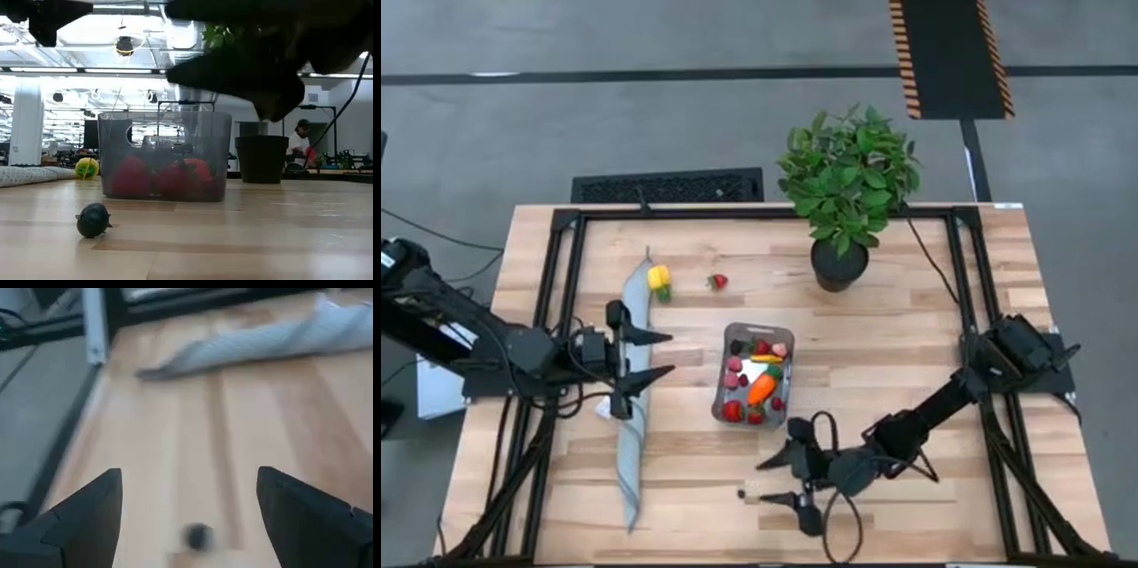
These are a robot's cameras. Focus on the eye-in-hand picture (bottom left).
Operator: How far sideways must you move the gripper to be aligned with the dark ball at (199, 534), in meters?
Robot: right 0.012 meters
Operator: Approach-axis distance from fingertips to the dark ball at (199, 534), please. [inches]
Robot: 2.1 inches
